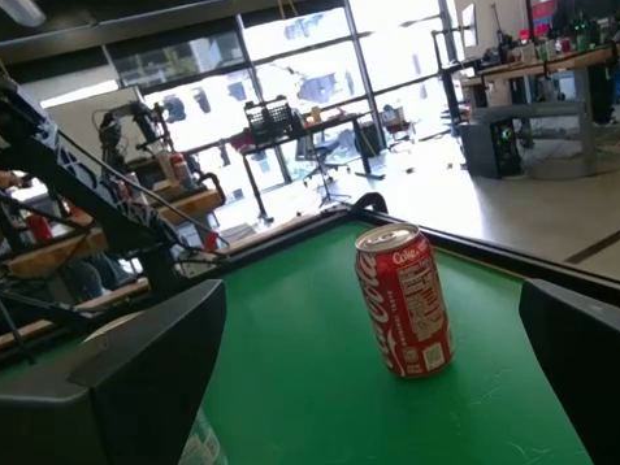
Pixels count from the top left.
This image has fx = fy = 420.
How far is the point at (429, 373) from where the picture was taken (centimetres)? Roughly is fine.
33 cm
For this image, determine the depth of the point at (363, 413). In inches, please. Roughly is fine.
13 in
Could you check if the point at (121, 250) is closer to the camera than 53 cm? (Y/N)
N
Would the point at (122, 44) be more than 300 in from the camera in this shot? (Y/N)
N
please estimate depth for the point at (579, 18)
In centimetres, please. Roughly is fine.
287 cm
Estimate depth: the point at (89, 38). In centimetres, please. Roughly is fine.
402 cm
